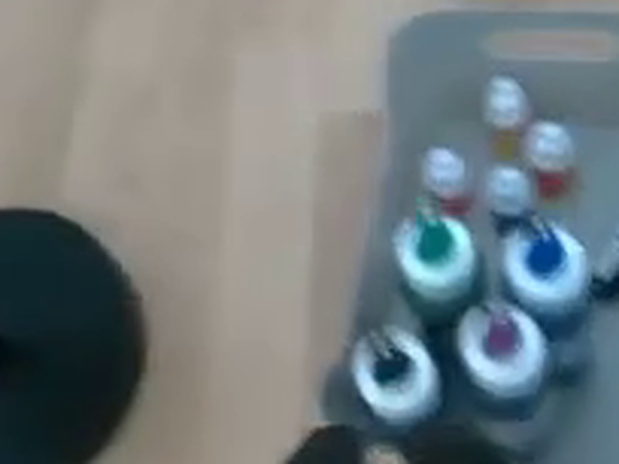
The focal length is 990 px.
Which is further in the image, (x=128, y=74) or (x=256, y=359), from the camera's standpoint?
(x=128, y=74)

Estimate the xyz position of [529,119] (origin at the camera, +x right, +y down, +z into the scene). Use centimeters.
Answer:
(10.2, -5.2, 46.2)

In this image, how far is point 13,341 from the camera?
45.7 centimetres

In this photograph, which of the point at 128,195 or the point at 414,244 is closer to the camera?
the point at 414,244

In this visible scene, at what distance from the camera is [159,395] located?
460mm

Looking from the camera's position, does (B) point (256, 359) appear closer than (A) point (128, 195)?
Yes

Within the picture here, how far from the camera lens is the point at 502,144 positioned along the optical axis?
461mm

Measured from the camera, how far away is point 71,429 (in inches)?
17.01

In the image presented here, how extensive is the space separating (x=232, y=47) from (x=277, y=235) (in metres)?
0.119

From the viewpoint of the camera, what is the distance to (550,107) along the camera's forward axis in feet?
1.497

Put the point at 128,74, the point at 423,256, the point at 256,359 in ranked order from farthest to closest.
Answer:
the point at 128,74 → the point at 256,359 → the point at 423,256

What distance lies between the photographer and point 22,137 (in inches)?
21.41

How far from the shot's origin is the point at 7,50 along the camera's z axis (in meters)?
0.575

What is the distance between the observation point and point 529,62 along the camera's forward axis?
43.1cm

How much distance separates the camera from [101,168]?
1.718ft

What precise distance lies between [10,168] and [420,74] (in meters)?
0.241

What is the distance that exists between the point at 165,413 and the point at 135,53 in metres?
0.211

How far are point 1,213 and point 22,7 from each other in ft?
0.518

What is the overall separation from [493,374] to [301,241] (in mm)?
169

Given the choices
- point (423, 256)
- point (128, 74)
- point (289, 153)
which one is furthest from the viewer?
point (128, 74)

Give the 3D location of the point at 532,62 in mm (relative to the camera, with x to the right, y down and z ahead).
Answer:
(96, -73, 430)

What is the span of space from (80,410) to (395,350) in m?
0.168

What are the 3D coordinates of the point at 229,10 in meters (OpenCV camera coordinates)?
(-0.045, -0.122, 0.549)
